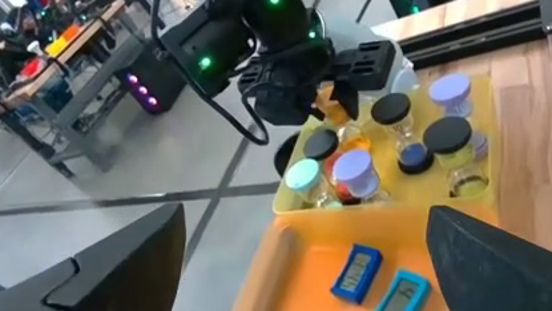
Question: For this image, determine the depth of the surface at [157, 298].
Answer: Approx. 7.7 cm.

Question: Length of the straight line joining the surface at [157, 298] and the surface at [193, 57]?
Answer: Approx. 33.4 cm.

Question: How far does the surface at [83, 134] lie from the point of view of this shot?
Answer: Approx. 351.9 cm.

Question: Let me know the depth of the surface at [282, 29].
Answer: Approx. 40.5 cm.

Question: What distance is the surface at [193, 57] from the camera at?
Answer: Approx. 38.6 cm.

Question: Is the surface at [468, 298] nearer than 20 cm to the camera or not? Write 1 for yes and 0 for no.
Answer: 1

